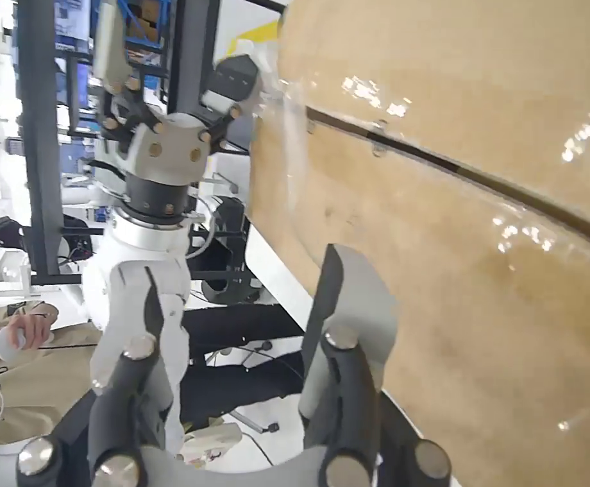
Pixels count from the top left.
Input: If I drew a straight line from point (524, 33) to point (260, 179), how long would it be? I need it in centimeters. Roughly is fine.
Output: 21 cm
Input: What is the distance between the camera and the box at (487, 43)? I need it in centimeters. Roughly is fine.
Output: 14 cm
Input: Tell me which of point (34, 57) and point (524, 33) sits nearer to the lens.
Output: point (524, 33)
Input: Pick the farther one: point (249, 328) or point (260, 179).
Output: point (249, 328)
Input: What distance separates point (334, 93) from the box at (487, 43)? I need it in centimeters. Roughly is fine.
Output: 9 cm
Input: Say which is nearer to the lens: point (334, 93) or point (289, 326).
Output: point (334, 93)
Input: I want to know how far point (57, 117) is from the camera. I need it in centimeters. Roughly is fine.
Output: 66 cm
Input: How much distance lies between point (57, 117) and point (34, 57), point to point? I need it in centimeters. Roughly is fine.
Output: 20 cm
